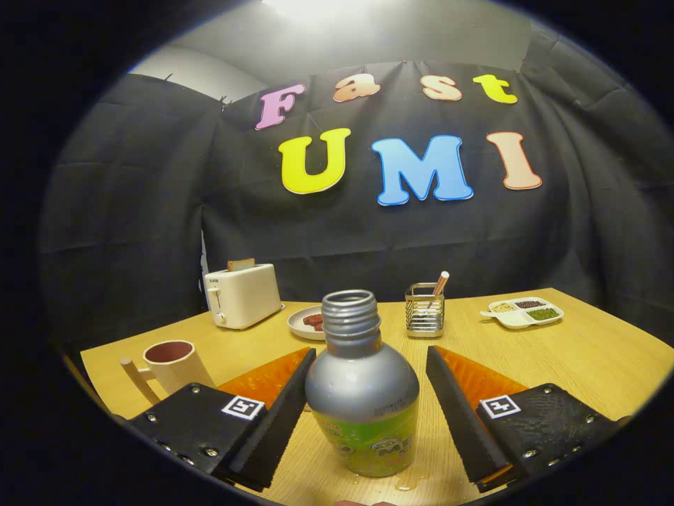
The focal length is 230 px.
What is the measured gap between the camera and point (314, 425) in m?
0.173

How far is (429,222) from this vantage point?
665 millimetres

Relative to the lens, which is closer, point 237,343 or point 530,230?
point 237,343

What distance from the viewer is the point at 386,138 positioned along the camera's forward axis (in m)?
0.704

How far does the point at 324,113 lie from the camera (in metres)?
0.792

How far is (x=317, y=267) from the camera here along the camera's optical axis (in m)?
0.792

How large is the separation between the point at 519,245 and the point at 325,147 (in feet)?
2.575

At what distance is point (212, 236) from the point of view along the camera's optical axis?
97.2 centimetres

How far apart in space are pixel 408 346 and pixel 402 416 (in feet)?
0.933

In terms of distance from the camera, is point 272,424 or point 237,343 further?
point 237,343

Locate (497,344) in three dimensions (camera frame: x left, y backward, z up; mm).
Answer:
(-254, -277, -169)

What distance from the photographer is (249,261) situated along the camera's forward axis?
2.041 ft

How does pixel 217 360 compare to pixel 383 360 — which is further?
pixel 217 360

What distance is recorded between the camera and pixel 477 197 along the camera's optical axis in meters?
0.608

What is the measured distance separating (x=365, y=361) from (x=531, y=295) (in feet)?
2.083

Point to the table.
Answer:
[587,358]

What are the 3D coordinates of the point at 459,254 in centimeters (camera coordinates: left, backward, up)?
(-37.3, -63.5, -0.3)

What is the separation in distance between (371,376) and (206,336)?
0.514 m

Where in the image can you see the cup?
[177,362]

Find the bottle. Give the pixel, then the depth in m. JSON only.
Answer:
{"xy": [363, 393], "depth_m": 0.088}
